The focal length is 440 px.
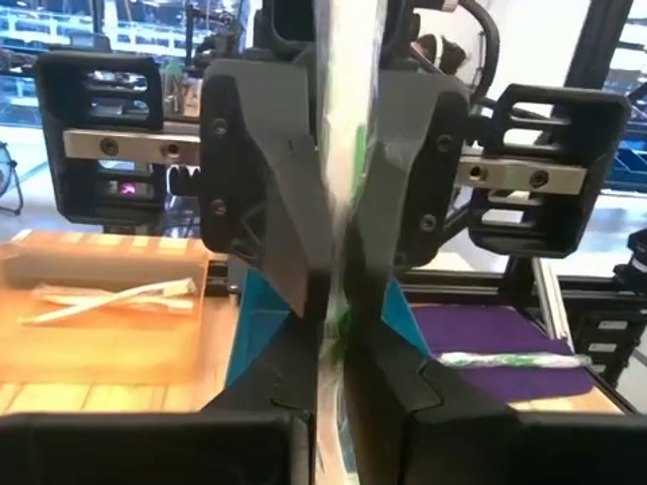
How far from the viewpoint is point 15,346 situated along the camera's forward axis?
376 mm

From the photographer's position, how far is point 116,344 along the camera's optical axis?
39.9cm

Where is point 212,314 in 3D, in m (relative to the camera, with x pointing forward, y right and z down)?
(0.542, -0.141, 0.091)

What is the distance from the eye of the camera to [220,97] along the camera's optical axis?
121mm

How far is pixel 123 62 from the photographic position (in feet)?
0.433

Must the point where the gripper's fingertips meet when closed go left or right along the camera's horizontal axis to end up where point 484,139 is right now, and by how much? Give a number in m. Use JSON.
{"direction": "right", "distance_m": 0.052}

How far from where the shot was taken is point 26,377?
1.279 feet

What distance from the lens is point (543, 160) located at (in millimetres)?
153

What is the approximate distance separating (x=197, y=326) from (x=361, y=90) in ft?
1.247

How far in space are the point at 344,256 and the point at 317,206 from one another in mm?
11

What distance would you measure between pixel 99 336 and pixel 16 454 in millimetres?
410

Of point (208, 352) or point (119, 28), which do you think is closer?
point (208, 352)

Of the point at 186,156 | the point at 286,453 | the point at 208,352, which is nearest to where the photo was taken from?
the point at 286,453

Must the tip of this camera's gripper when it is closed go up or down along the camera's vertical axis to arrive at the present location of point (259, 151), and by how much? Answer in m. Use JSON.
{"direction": "up", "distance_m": 0.042}

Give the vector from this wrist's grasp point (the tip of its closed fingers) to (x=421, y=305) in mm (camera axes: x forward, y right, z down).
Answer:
(522, 136, 69)

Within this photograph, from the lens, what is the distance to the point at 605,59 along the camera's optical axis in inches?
21.32

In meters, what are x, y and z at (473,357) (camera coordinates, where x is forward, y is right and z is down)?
(0.516, 0.173, 0.134)

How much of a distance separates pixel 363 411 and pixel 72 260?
0.568 meters

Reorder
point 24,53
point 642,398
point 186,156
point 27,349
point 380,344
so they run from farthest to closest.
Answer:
point 24,53
point 642,398
point 27,349
point 186,156
point 380,344

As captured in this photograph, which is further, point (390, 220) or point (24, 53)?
point (24, 53)

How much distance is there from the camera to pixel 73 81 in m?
0.134

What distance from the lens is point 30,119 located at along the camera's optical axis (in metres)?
3.680

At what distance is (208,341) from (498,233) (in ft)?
1.306

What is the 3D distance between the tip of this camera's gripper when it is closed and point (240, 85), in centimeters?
6.8

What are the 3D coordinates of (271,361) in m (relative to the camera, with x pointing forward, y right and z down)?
(0.072, -0.009, 0.020)

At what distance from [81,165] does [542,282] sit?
61.6 centimetres

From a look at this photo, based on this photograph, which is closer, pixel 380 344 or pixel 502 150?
pixel 380 344
